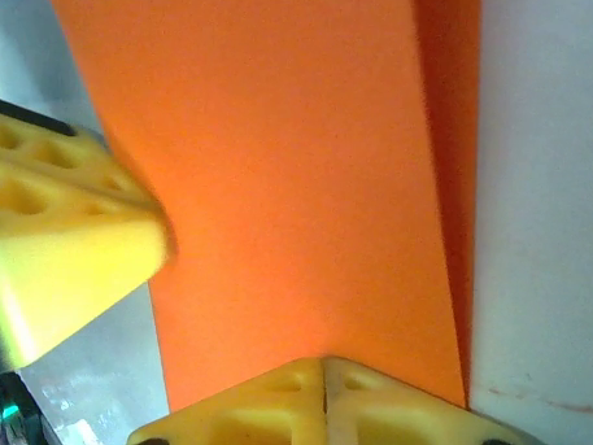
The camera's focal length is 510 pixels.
Operator: Does point <369, 410> appear closer to the camera than point <127, 7> in this picture? Yes or no?
Robot: yes
Operator: Can you measure point <492, 160> to point <49, 30>? Tell me briefly.
Robot: approx 14.1 centimetres
Operator: Which has the larger distance to the camera, point <452, 243> or point <49, 30>? Tell me briefly.
Robot: Point <49, 30>, I'd say.
Operator: Looking at this photo, what's the depth of point <13, 9>? Answer in a sentence.
Robot: That's 17.0 centimetres.
Operator: What distance separates point <288, 57> from the camera? Tell me briefly.
Robot: Maybe 7.5 centimetres.
Operator: Any idea how far point <369, 410> is from point <288, 57>? Tell me briefly.
Robot: Close to 5.2 centimetres.
Operator: What's the z-distance of point <492, 160> from the camera? Tell me briefly.
Robot: Roughly 5.9 centimetres from the viewpoint.
